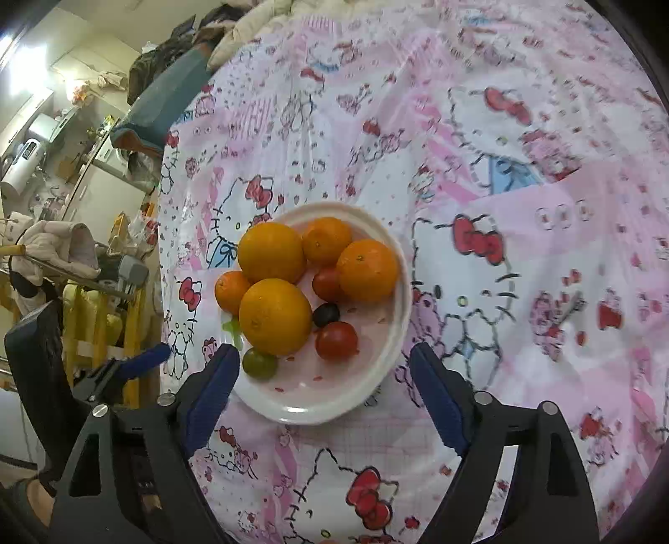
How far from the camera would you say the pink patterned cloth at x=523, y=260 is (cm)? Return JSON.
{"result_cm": 14.2}

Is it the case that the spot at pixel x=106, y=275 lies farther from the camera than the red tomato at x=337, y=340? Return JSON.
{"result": true}

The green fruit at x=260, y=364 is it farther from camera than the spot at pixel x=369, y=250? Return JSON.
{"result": true}

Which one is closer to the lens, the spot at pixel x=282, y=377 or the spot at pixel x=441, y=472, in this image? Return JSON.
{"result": "spot at pixel x=441, y=472"}

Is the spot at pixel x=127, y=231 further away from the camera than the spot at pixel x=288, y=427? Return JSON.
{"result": true}

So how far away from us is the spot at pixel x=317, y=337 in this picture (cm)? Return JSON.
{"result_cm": 19.5}

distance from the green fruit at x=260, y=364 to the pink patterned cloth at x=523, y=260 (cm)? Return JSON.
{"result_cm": 22.7}

